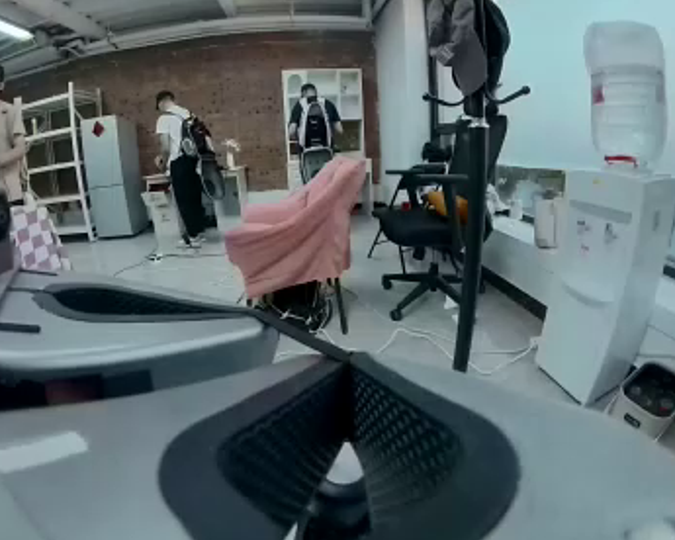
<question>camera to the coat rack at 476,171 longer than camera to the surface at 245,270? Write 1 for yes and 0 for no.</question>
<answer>0</answer>
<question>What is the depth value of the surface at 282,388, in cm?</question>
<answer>The depth is 9.0 cm.</answer>
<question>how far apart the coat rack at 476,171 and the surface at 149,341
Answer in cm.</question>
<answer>74.8 cm</answer>
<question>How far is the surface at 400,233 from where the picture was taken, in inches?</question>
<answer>I'd say 54.2 in.</answer>
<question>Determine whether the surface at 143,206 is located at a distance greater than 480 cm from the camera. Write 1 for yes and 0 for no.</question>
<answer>0</answer>
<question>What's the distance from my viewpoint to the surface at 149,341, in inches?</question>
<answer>Close to 3.2 in.</answer>
